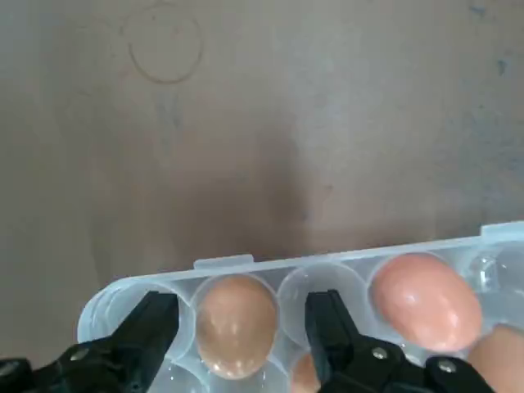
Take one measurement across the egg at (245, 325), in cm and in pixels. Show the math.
Physical span: about 4.1 cm
Endpoints: (196, 329), (277, 324)
Apparent span = sqrt((277 - 196)^2 + (329 - 324)^2) = 81 px
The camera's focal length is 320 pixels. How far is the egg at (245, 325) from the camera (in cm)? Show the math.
Distance from the camera = focal length * physical span / apparent span = 320 * 4.1 / 81 = 16.2 cm
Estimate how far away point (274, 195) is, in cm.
18.8
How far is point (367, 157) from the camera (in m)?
0.183
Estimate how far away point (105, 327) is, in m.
0.174
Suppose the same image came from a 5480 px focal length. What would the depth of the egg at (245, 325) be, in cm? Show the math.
Distance from the camera = focal length * physical span / apparent span = 5480 * 4.1 / 81 = 277.4 cm
